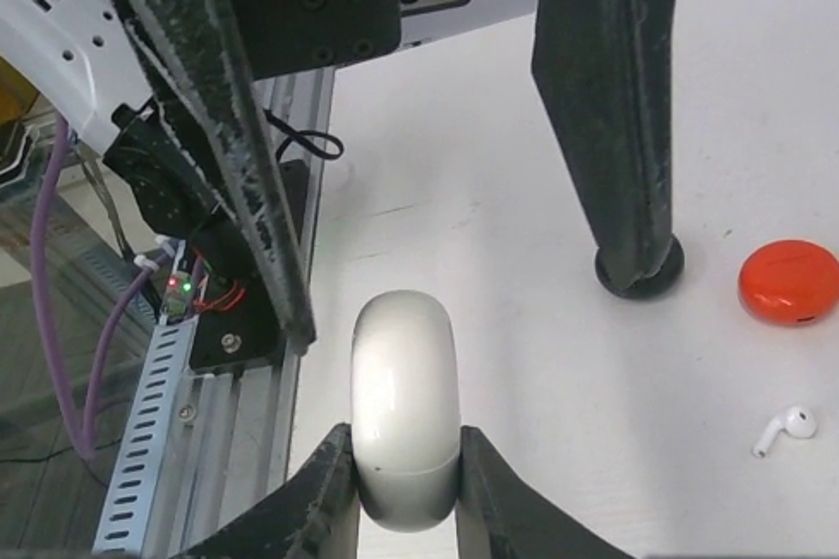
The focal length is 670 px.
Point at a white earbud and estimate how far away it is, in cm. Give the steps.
Location: (796, 420)
Edges: (753, 446), (813, 416)
Apparent span = sqrt((813 - 753)^2 + (446 - 416)^2) = 67 px
True span ≈ 3.0 cm
Distance = focal length * true span / apparent span = 670 * 3.0 / 67 = 30.0 cm
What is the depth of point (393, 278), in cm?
45.4
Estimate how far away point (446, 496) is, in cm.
12.5
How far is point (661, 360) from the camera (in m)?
0.36
